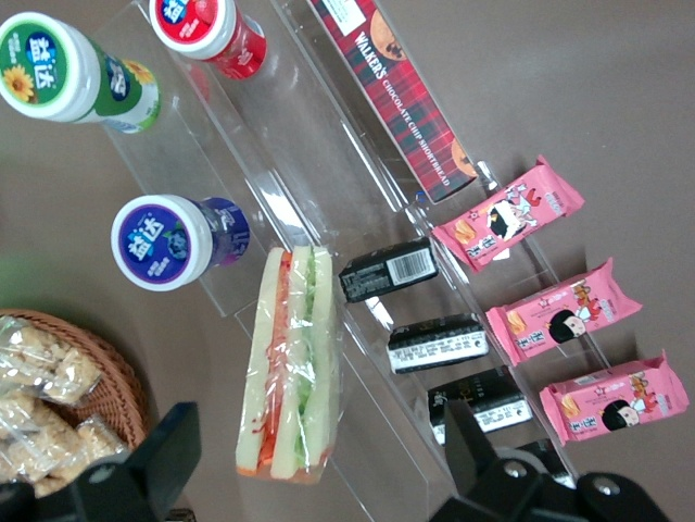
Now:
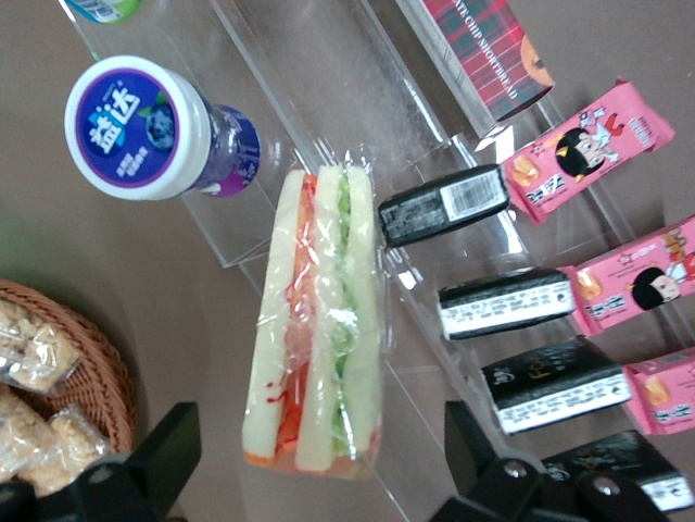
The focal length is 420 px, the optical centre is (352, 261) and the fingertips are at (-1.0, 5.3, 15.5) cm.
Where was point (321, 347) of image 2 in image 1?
[289, 394]
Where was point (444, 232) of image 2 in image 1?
[392, 291]
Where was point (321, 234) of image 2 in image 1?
[293, 305]
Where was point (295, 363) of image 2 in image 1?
[272, 405]
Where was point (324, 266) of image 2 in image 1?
[293, 332]
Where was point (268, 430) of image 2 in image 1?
[253, 451]
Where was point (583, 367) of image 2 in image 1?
[496, 394]
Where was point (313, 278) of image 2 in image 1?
[285, 341]
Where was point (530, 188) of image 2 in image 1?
[468, 246]
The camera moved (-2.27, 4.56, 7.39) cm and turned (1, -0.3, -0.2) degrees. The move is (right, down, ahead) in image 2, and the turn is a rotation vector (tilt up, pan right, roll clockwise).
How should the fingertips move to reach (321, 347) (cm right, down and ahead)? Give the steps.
Same point in image 1: (289, 394)
Lens distortion: small
With the camera's turn undone = (289, 394) rotated by (-1, 0.3, 0.2) degrees = (290, 402)
Parallax in y = 402 - 347 = 55 px
Pixels from centre = 402 - 261 = 141 px
Depth = (focal length * move down - pixels from centre * move ahead) / parallax = (420 * 4.56 - 141 * 7.39) / 55 = (1915.2 - 1041.99) / 55 = 873.21 / 55 = 15.9 cm
Right of the camera = (x - centre x) * depth / focal length = (321 - 352) * 15.9 / 420 = -1.2 cm
Down from the camera = (y - centre y) * depth / focal length = (347 - 261) * 15.9 / 420 = 3.3 cm
Offset = (right, down, depth) - fingertips = (-1.2, 3.3, 15.9) - (-1.0, 5.3, 15.5) = (-0.2, -2.0, 0.4) cm
Between the fingers? no
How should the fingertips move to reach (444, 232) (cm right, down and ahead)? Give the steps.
Same point in image 1: (392, 291)
Lens distortion: small
With the camera's turn undone = (392, 291) rotated by (-1, 0.3, 0.2) degrees = (394, 299)
Parallax in y = 299 - 232 = 67 px
Pixels from centre = 299 - 261 = 38 px
Depth = (focal length * move down - pixels from centre * move ahead) / parallax = (420 * 4.56 - 38 * 7.39) / 67 = (1915.2 - 280.82) / 67 = 1634.38 / 67 = 24.4 cm
Right of the camera = (x - centre x) * depth / focal length = (444 - 352) * 24.4 / 420 = 5.3 cm
Down from the camera = (y - centre y) * depth / focal length = (232 - 261) * 24.4 / 420 = -1.7 cm
Offset = (right, down, depth) - fingertips = (5.3, -1.7, 24.4) - (-1.0, 5.3, 15.5) = (6.3, -7.0, 8.9) cm
Between the fingers? no
